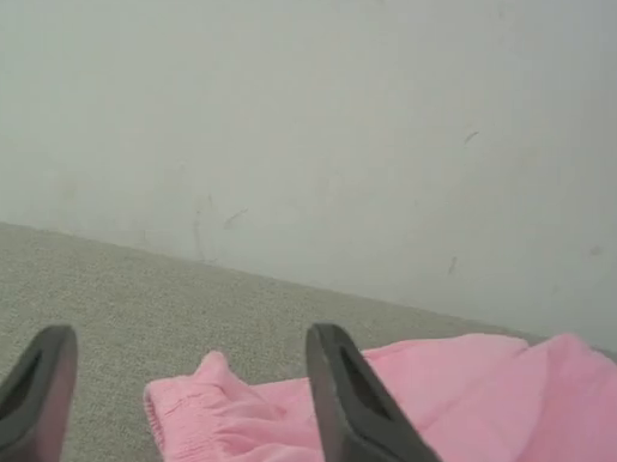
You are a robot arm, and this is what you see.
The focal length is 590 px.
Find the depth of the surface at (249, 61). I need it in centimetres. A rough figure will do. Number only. 55
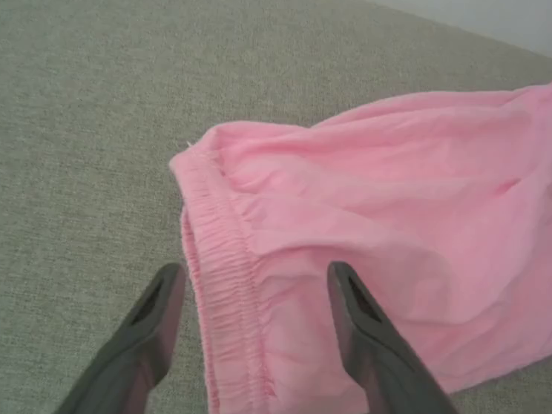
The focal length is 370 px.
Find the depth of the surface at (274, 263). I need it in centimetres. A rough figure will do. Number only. 13
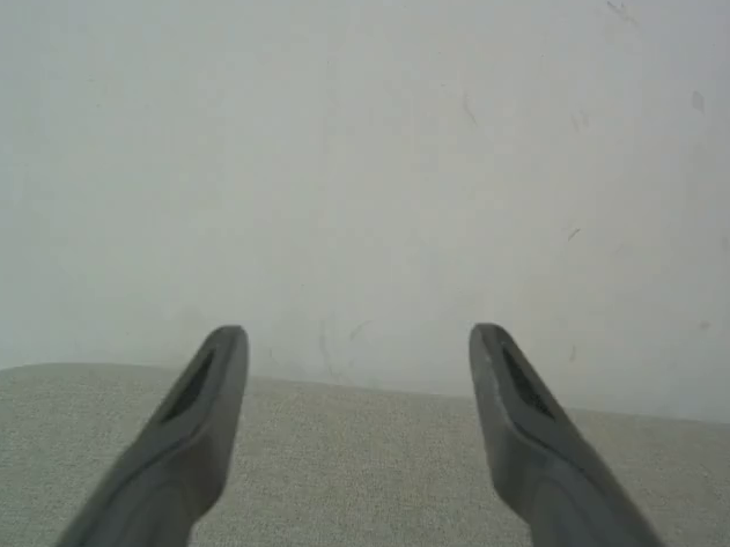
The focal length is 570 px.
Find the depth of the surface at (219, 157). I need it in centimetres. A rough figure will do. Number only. 55
